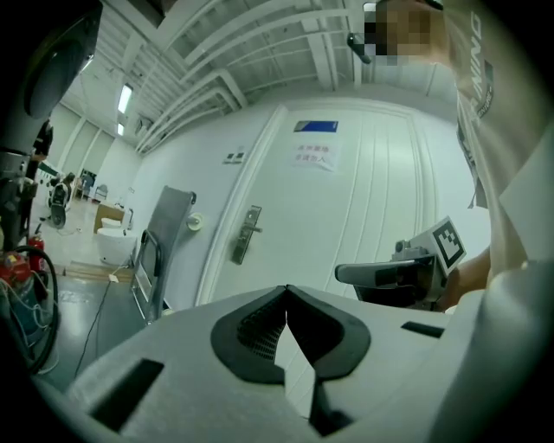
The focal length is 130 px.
1. Measure the straight-line distance from pixel (259, 126) to pixel (340, 284). Answer in inches.
48.3 inches
2. What depth would a depth sensor at the camera report for pixel (260, 216)? Answer in inches.
28.3 inches
3. What's the distance between pixel (361, 121) and pixel (190, 221)? Answer in inches.
50.8 inches
4. How far is pixel (190, 221) from me, looking through this camera? Answer in inches.
30.6 inches
5. Say which is nearer to the lens: pixel (340, 284) or pixel (361, 121).
Pixel (340, 284)
6. So which is further, pixel (259, 126) or pixel (232, 212)?
Pixel (259, 126)
7. How far away from the viewer does pixel (235, 118) sit? Answer in inches.
45.6 inches
